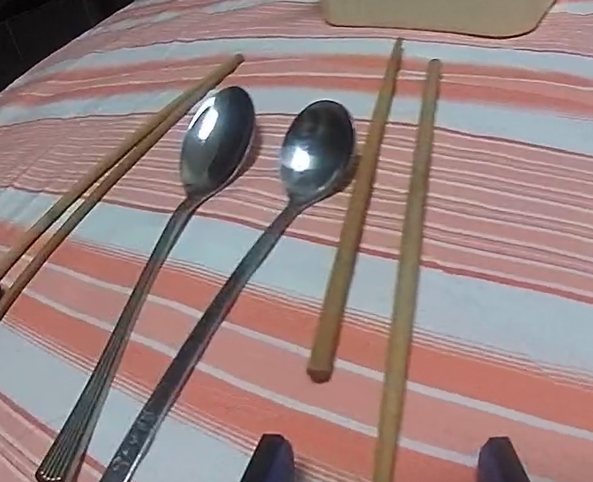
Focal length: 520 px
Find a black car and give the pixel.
not in this picture

Does this frame include the spoons? True or false?
true

